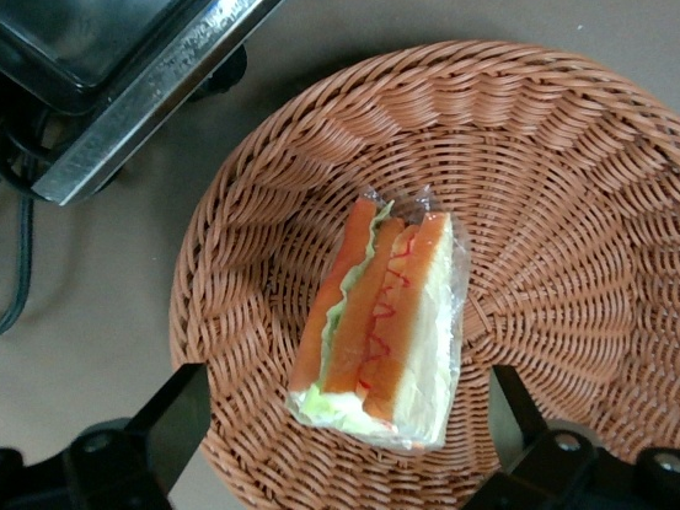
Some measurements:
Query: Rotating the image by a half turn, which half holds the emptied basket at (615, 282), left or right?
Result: Left
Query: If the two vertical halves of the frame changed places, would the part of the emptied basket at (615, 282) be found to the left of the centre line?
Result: Yes
